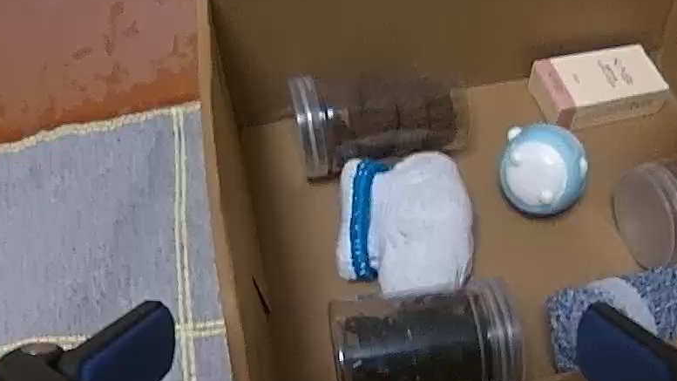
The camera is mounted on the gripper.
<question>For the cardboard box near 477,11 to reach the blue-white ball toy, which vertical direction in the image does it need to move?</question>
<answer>down</answer>
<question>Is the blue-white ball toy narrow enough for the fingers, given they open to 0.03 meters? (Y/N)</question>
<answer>N</answer>
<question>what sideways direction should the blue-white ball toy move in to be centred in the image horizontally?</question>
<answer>left</answer>
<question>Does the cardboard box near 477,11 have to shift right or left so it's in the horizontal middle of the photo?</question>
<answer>left</answer>
